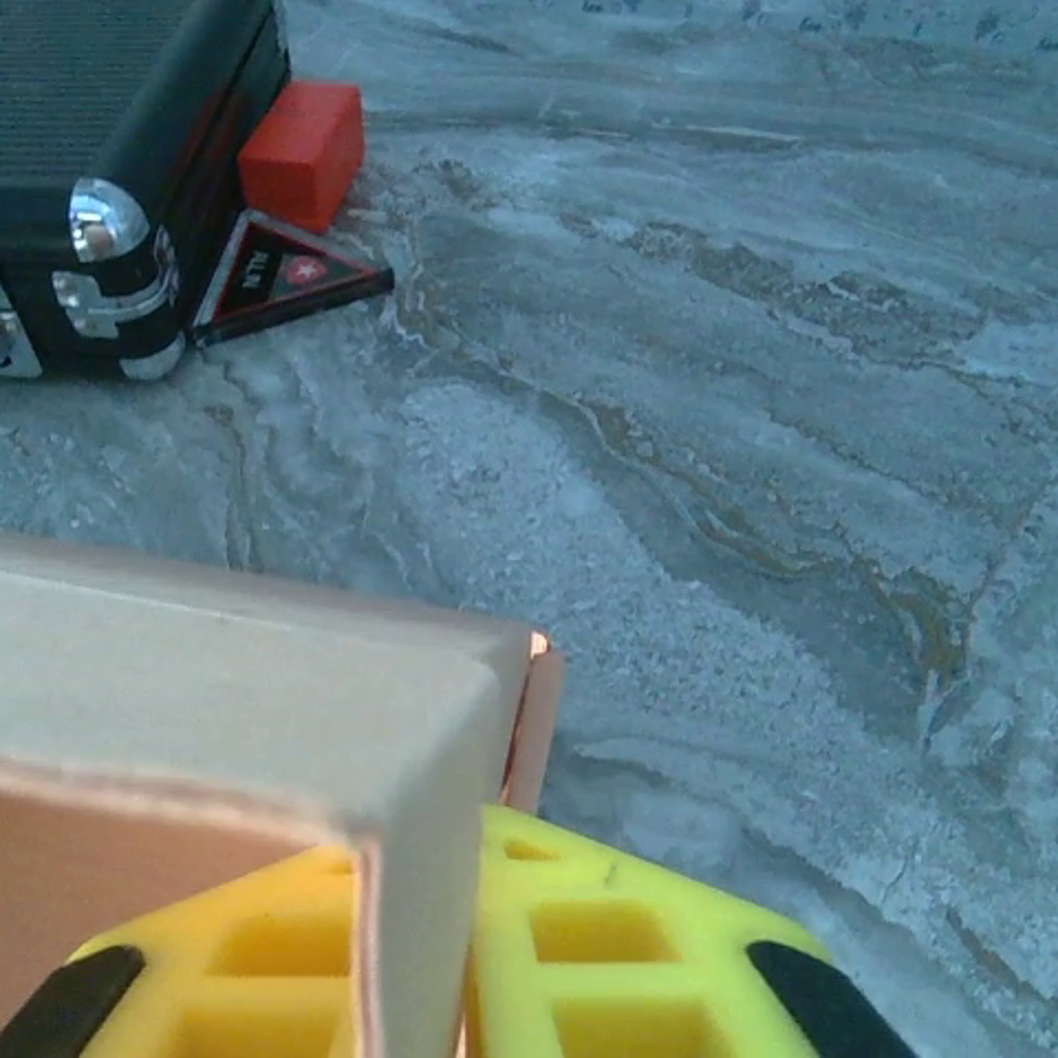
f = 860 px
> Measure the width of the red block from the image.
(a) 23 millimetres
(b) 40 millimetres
b
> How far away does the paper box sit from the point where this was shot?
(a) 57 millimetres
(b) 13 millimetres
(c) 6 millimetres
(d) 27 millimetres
a
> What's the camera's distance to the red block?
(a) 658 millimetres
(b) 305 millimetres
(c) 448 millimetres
b
